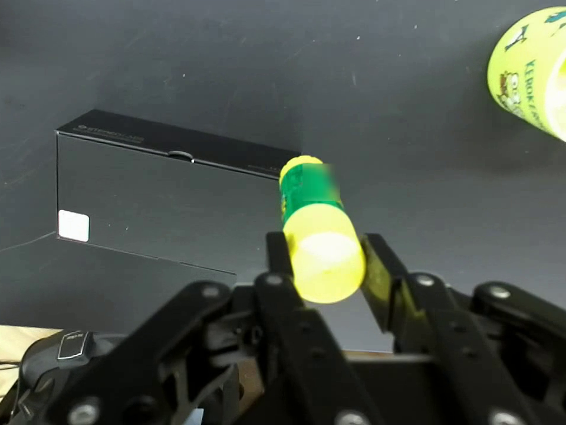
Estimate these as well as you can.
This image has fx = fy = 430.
i need the depth for the box located at 164,204 -> 353 millimeters
Please report the distance between the lens and the surface at 379,113. -> 397 millimeters
Depth check: which is nearer the camera, the surface at 211,205 or the glue stick located at 312,189? -> the glue stick located at 312,189
the depth at the surface at 504,269? -> 469 millimeters
Find the depth of the surface at 76,249. -> 465 millimeters
Please identify which of the surface at 436,236 and the surface at 375,100 is nearest the camera. -> the surface at 375,100
I'm wondering how far the box located at 164,204 is from the surface at 375,100. -> 206 millimeters
